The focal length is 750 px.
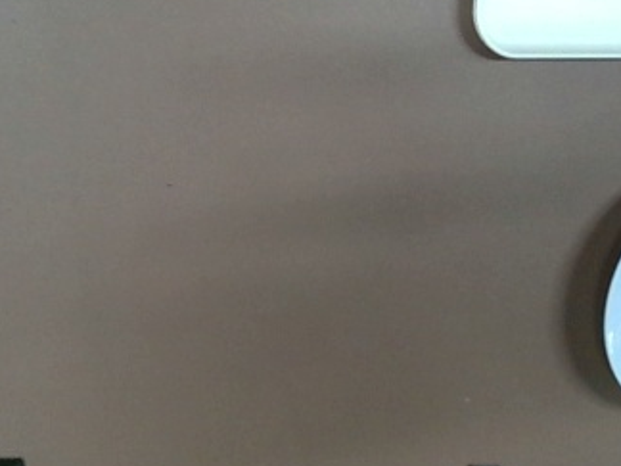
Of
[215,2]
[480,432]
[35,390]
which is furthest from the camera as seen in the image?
[480,432]

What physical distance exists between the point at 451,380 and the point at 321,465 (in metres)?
0.12

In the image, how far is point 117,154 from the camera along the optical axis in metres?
0.48

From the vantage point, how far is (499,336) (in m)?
0.60

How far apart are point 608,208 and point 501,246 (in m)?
0.10

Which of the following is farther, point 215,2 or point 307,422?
point 307,422

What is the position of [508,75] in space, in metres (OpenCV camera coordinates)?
(0.142, -0.113, 0.535)

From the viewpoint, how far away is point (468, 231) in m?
0.56

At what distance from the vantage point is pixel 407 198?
542 millimetres

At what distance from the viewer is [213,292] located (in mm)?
524

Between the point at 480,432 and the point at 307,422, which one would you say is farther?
the point at 480,432

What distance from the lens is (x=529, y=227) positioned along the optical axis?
576mm

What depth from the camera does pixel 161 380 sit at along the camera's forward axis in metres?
0.53

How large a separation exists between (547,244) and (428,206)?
0.356ft

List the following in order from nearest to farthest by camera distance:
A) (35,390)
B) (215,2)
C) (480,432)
(215,2) → (35,390) → (480,432)

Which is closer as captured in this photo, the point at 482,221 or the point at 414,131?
the point at 414,131

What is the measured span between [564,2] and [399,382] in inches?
12.08

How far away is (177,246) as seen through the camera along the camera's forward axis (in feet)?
1.66

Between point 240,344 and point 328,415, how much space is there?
96 mm

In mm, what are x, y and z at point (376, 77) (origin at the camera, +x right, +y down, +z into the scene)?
(45, -107, 510)

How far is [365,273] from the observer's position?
551mm

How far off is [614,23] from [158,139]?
0.34 metres

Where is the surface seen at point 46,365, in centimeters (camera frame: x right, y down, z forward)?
(-18.1, 9.1, 50.7)
